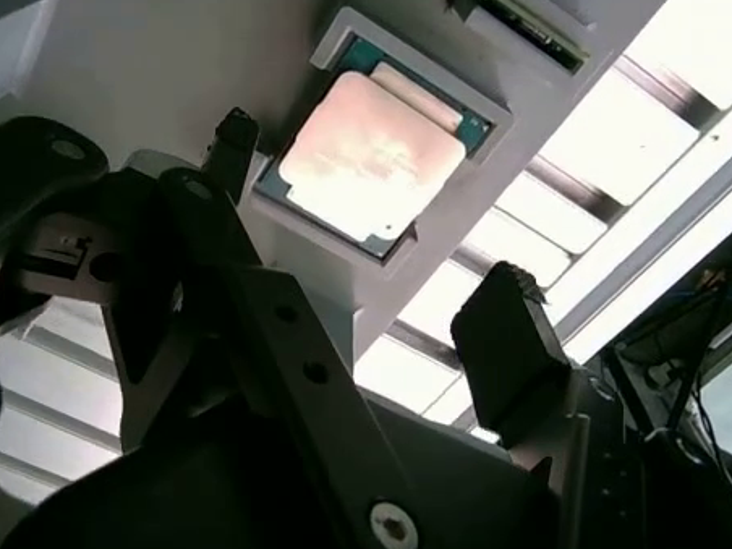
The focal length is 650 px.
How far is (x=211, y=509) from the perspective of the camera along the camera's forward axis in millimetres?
64

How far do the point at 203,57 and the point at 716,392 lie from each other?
1.303 m

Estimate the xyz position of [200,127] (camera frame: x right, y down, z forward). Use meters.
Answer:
(-0.050, -0.045, 0.191)

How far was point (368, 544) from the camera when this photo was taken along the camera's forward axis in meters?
0.061

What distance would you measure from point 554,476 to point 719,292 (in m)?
1.152

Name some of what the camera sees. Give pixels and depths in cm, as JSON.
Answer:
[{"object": "cpu", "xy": [373, 149], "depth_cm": 18.0}]

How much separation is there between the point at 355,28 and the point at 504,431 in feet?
0.347

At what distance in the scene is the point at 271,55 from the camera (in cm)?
18.0

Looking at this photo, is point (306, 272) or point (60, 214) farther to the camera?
point (306, 272)

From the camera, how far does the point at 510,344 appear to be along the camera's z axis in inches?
5.39

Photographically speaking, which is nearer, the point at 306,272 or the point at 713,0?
the point at 713,0

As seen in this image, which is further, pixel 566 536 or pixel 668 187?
pixel 668 187

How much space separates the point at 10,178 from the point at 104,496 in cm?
5.0

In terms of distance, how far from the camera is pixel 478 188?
0.671 ft

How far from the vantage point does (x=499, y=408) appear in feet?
0.428

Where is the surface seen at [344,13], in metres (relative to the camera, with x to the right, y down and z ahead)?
(-0.006, -0.067, 0.163)

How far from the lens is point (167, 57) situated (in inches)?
7.07

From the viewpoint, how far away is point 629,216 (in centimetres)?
22.1
